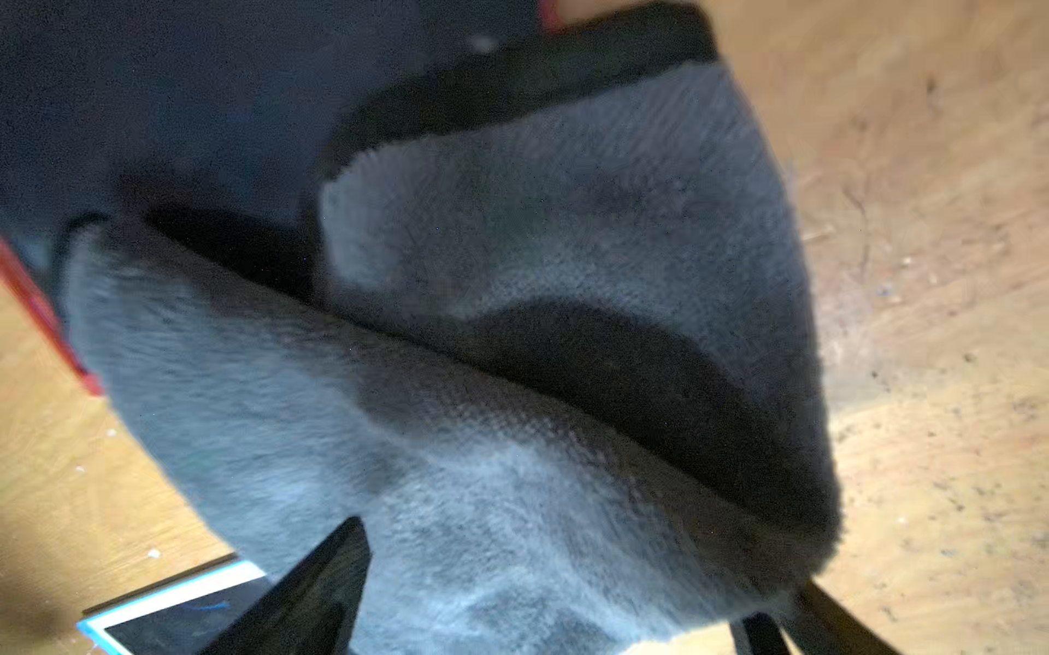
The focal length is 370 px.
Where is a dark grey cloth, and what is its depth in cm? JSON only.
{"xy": [541, 385], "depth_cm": 10.1}
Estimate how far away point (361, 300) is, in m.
0.11
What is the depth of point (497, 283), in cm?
9.7
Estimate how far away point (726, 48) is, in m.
0.07
